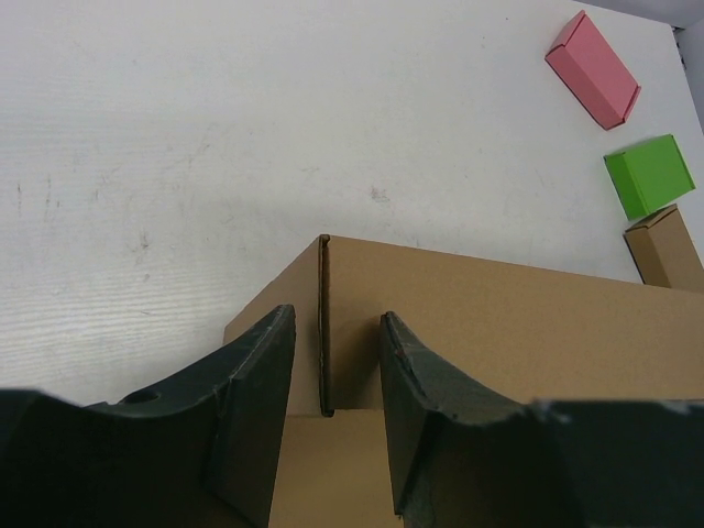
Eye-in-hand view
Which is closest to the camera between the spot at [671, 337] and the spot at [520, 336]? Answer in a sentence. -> That's the spot at [520, 336].
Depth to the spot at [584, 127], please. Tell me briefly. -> Roughly 53.9 centimeters from the viewpoint.
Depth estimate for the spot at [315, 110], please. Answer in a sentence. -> It's roughly 37.2 centimeters from the lens.
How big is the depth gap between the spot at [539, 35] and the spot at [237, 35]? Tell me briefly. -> Looks like 18.1 centimeters.
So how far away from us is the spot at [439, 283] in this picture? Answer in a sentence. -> It's roughly 17.7 centimeters from the lens.
